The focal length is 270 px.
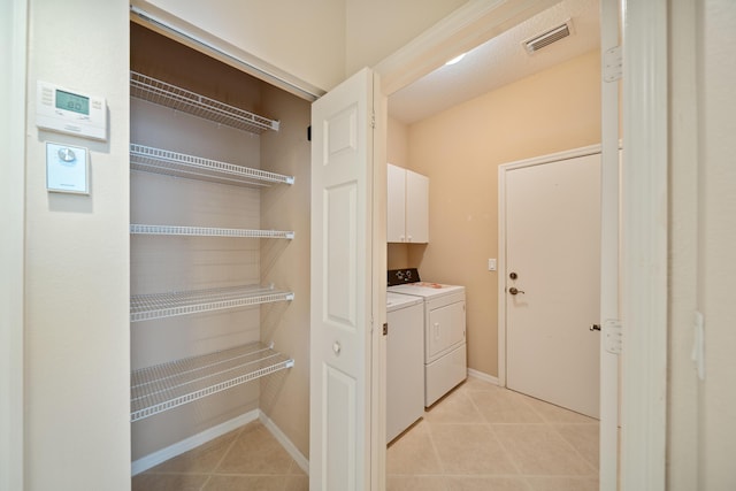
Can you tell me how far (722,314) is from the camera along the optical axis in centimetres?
48

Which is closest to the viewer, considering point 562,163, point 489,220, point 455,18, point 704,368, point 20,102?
point 704,368

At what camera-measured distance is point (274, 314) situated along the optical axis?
6.42ft

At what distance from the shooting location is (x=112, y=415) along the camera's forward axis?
839 mm

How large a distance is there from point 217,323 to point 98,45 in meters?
1.62

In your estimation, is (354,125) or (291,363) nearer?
(354,125)

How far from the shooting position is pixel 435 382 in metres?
2.35

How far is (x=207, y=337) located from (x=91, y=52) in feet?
5.37

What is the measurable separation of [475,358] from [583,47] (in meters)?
2.96

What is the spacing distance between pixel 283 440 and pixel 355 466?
3.23ft

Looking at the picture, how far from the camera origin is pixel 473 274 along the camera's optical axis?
2902mm

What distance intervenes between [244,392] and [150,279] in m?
1.09

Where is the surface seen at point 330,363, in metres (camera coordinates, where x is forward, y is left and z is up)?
(1.29, 0.18, -0.58)

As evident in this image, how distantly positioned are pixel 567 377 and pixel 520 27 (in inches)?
112

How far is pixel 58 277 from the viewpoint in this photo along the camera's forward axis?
2.52 ft

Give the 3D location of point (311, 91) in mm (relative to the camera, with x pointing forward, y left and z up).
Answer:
(1361, 291, 787)

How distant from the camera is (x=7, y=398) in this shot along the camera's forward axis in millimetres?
694

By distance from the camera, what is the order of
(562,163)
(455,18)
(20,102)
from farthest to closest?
(562,163), (455,18), (20,102)

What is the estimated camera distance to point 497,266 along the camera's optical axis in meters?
2.71

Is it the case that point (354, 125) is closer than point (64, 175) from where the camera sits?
No

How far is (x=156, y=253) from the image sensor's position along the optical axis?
1.65 meters

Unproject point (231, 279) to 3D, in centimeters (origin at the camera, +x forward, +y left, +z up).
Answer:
(197, 101, -25)

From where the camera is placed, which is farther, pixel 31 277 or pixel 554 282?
pixel 554 282
